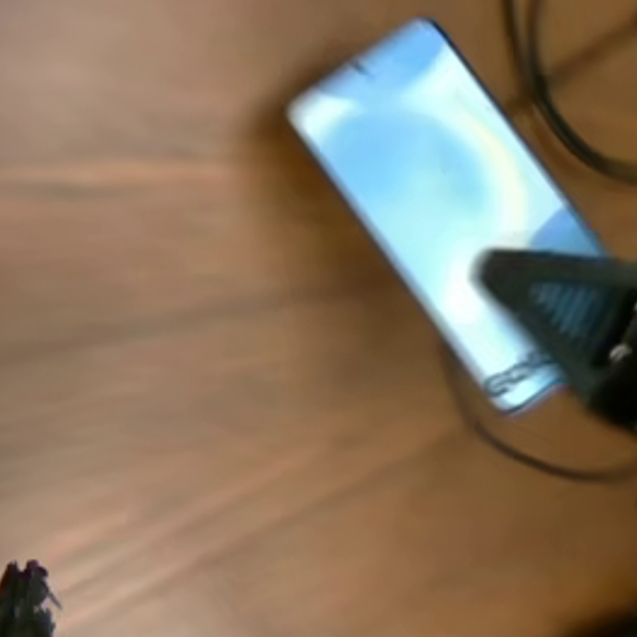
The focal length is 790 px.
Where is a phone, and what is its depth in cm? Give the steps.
Pixel: (449, 190)
Opposite edges: (395, 265), (539, 162)
Apparent size = sqrt((539 - 395)^2 + (265 - 162)^2) = 177 px
Real size ≈ 7.5 cm
Depth = focal length * real size / apparent size = 790 * 7.5 / 177 = 33.5 cm
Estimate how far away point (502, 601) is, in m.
0.527
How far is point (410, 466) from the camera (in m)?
0.467
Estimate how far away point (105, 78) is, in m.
0.343
